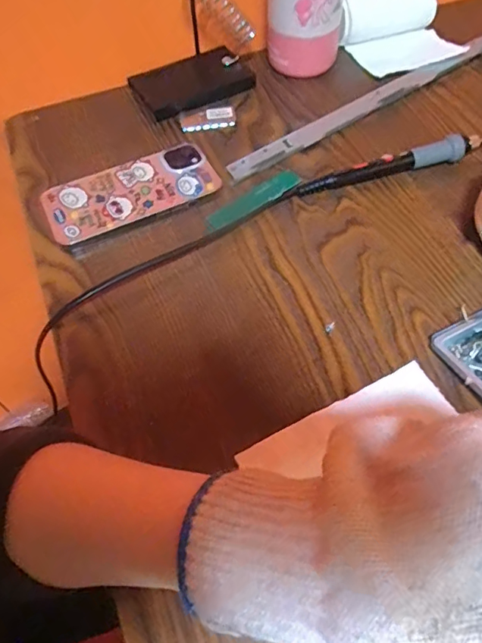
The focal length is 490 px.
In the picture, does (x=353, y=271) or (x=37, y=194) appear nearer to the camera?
(x=353, y=271)

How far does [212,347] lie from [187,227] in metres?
0.11

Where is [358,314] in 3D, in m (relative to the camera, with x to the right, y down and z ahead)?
(0.083, -0.005, 0.345)

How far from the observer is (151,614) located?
25.1cm

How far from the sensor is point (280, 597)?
0.461ft

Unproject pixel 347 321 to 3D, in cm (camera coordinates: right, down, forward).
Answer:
(7.5, 0.0, 34.2)

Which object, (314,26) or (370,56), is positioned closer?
(314,26)

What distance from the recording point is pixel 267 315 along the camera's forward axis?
0.35 metres

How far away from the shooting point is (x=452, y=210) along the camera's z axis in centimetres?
39.3

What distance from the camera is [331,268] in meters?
0.37

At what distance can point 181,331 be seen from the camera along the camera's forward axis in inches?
13.58

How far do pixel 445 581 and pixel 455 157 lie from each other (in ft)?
1.23

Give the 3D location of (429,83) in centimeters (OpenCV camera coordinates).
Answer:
(18.3, -23.2, 47.6)

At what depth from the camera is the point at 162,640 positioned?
0.25m

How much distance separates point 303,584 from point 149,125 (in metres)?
0.43

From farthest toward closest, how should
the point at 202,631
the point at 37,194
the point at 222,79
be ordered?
the point at 222,79 > the point at 37,194 > the point at 202,631

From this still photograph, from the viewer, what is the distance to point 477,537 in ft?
0.38

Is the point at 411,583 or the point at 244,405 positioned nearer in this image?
the point at 411,583

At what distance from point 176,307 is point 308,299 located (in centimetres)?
9.6

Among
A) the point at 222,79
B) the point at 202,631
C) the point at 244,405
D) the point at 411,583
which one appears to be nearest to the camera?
the point at 411,583

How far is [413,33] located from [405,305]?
34.5 cm

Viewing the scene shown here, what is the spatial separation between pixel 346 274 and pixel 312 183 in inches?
3.56

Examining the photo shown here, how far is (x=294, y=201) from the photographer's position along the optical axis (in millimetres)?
402
